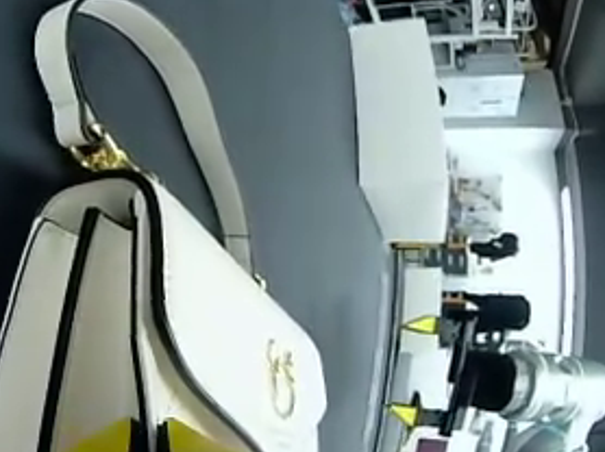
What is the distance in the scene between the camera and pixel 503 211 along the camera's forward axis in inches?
227.70

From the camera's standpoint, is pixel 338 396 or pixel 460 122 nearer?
pixel 338 396

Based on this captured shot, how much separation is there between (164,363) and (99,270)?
33 millimetres

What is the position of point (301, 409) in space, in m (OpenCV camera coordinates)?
(0.003, 0.081, 0.197)

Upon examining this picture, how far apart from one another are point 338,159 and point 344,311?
8.01 inches

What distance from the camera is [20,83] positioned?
0.133 metres

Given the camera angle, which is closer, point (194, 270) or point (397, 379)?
point (194, 270)

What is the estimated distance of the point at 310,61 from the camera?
1.677 feet

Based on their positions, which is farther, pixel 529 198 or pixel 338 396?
pixel 529 198

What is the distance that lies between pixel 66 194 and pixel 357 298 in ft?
2.065

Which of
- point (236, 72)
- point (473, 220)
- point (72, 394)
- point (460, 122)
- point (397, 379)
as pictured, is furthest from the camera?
point (473, 220)

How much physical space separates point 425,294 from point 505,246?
396.5 cm

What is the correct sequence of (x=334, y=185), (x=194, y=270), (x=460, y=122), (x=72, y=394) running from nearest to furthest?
(x=72, y=394) → (x=194, y=270) → (x=334, y=185) → (x=460, y=122)

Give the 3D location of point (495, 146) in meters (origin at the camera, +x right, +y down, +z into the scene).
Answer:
(2.598, -1.032, 5.647)

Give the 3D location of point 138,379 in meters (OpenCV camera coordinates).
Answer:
(-0.039, 0.038, 0.102)

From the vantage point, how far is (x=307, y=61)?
1.633ft

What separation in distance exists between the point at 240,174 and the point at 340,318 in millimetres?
354

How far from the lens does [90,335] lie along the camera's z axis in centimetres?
11.0

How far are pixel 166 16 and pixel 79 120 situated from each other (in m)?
0.112

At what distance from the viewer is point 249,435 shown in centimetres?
14.2

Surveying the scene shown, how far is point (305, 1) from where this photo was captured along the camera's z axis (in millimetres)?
527

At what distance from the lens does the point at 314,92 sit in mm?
511

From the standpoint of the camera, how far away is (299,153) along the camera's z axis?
436 millimetres
